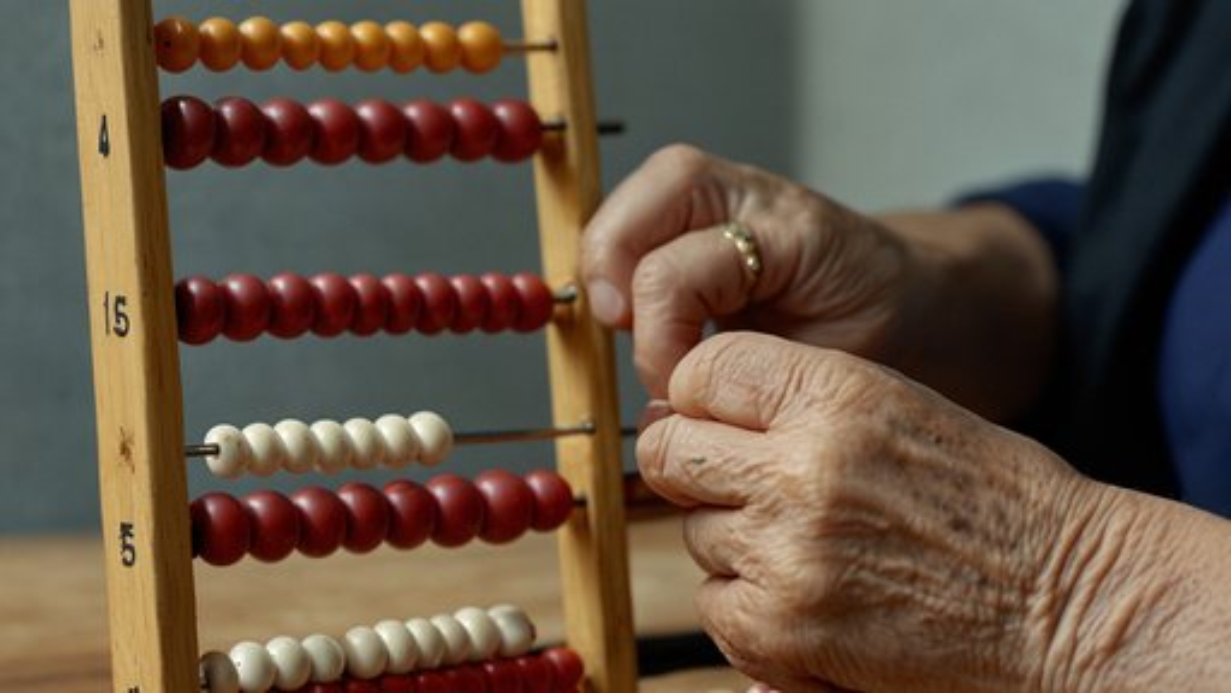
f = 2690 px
Q1. How far back from the lens is the row of red beads at (359, 306)? Reply in plain English.
A1. 72.6 centimeters from the camera.

Q2. what is distance of the red bead at (272, 525) to the camera
Reply in plain English.
A2. Depth: 68.8 centimeters.

Q3. Please tell me the depth of pixel (789, 424) as seen from the camera. Reply in plain English.
A3. That's 65.1 centimeters.

